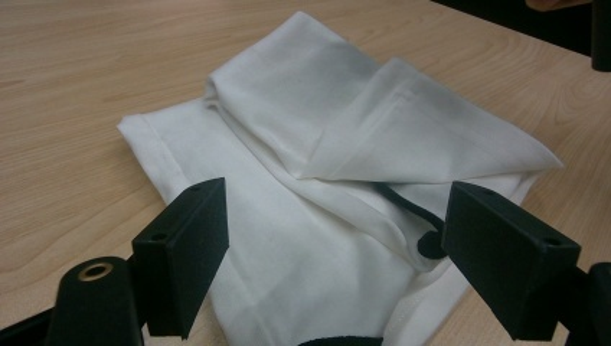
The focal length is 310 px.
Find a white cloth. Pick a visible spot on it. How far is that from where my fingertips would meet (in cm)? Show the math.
Where the fingertips would meet: at (332, 194), depth ≈ 11.4 cm
White cloth: at (313, 123), depth ≈ 17.3 cm
Ahead = object depth - fingertip depth = 17.3 - 11.4 = 5.9 cm
Right of the fingertips ≈ -0.5 cm
Down from the fingertips ≈ -3.5 cm
Total distance = sqrt(ahead^2 + right^2 + down^2) = sqrt(5.9^2 + (-0.5)^2 + (-3.5)^2) = 6.9 cm
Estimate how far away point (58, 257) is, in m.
0.132
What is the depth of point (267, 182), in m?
0.152
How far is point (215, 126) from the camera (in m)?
0.177
